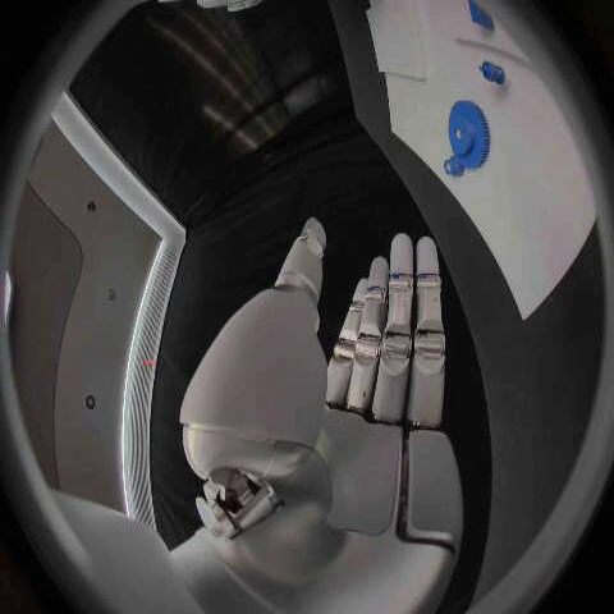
Of the pair the point at (256, 181) and the point at (251, 248), the one farther out is the point at (256, 181).
The point at (322, 132) appears at a camera distance of 1.102 m.
The point at (322, 132) lies at a distance from the point at (251, 248) of about 0.947 m.
Of the pair the point at (183, 330) and the point at (168, 307), the one farther out is the point at (168, 307).
The point at (225, 287) lies at roughly 1.003 m from the camera.
In camera coordinates, the point at (278, 192) has a depth of 1.102 m.
